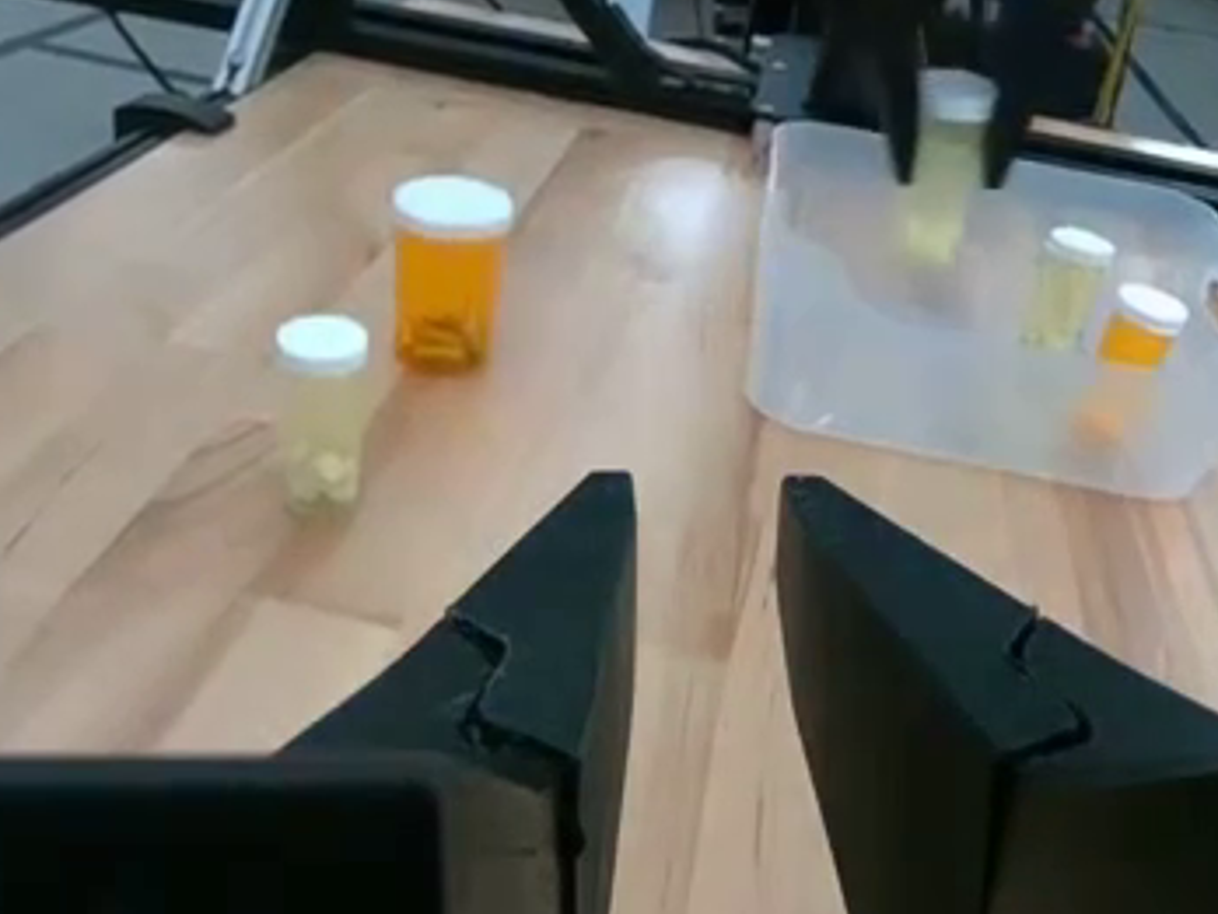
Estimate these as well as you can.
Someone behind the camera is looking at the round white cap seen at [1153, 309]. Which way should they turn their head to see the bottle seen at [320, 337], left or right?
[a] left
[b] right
a
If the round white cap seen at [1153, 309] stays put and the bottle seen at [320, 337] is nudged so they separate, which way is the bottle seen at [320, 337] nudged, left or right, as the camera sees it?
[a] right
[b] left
b
